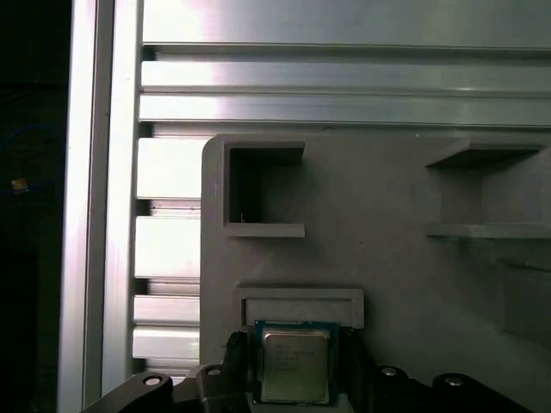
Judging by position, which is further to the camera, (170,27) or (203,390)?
(170,27)

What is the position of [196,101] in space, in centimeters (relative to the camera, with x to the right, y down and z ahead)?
(-4.0, -5.6, 17.4)

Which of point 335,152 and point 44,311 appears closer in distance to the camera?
point 335,152

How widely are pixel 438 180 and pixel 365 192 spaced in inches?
1.41

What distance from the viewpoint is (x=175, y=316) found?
0.560 feet

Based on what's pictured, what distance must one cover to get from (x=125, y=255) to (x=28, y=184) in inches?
43.38

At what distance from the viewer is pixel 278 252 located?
16.3 centimetres

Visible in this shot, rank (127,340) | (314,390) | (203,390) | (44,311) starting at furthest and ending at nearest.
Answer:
(44,311), (127,340), (314,390), (203,390)

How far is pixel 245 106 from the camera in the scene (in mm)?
173

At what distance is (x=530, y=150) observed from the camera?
0.127 meters

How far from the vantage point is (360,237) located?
16.3 cm

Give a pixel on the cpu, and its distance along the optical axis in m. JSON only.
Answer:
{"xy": [294, 366], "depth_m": 0.147}

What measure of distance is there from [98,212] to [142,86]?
6.9cm

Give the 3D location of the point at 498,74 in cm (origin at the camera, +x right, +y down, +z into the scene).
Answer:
(11.4, -7.0, 17.2)

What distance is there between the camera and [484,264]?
0.530ft

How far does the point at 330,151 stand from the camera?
0.165 meters

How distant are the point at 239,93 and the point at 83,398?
0.568ft

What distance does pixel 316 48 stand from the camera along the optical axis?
174mm
